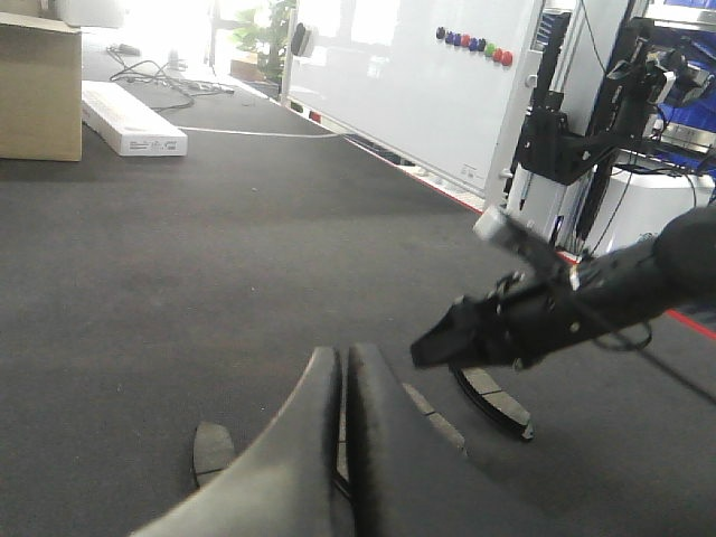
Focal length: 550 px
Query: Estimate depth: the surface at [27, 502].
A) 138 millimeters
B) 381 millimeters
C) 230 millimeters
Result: B) 381 millimeters
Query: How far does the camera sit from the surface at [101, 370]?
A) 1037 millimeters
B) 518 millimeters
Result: B) 518 millimeters
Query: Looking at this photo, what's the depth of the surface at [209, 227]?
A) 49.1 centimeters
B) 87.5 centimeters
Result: B) 87.5 centimeters
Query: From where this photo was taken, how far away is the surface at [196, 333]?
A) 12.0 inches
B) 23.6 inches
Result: B) 23.6 inches
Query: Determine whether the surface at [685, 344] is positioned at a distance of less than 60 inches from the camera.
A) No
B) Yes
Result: B) Yes
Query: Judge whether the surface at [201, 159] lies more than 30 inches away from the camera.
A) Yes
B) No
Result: A) Yes
